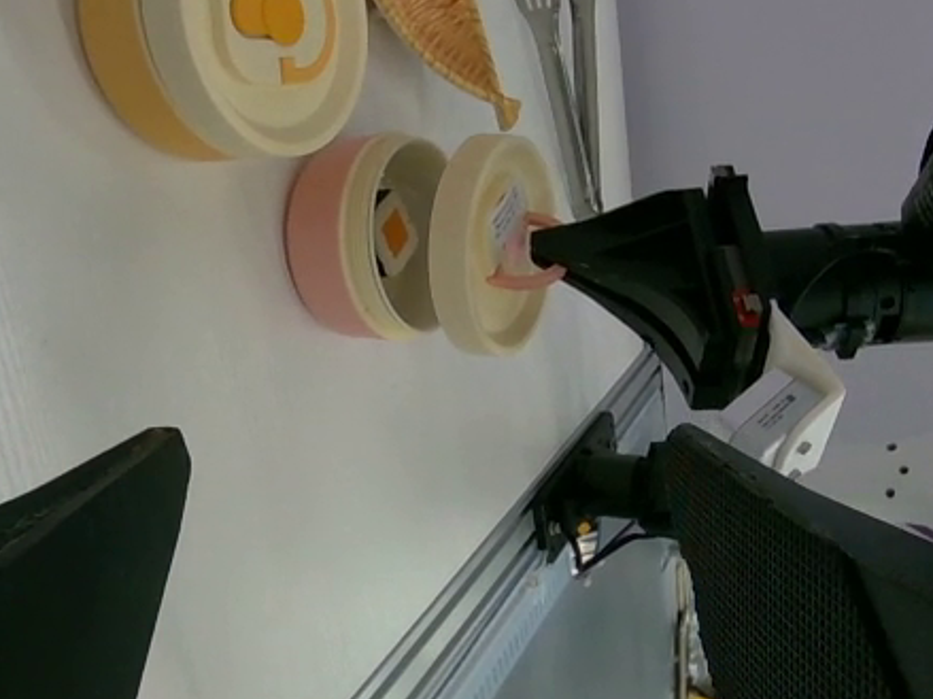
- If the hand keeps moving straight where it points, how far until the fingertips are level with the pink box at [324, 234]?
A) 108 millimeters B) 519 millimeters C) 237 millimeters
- C
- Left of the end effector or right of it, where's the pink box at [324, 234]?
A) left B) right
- A
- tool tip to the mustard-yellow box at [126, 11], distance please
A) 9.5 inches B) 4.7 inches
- A
